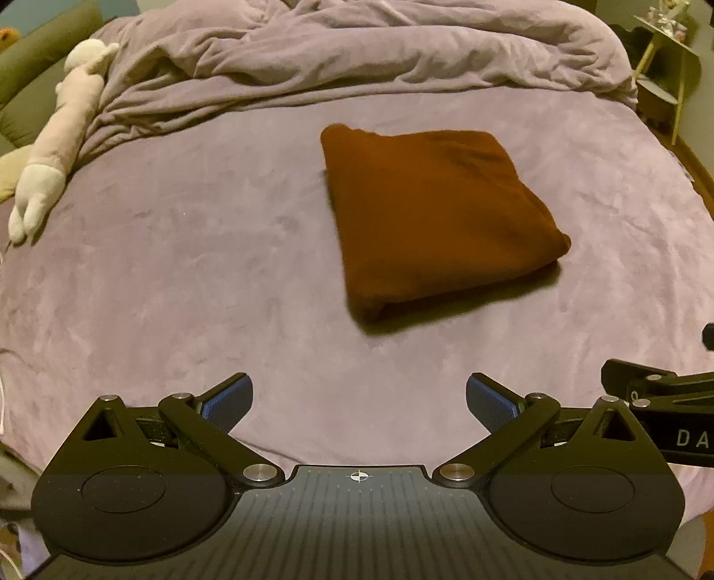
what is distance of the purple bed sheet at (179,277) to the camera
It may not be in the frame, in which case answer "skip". 14.8 inches
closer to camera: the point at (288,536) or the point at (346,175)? the point at (288,536)
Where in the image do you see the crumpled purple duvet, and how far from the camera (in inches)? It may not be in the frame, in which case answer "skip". (357,49), 20.3 inches
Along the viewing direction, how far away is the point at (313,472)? 2.5 inches
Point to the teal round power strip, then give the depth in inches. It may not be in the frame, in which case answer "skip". skip
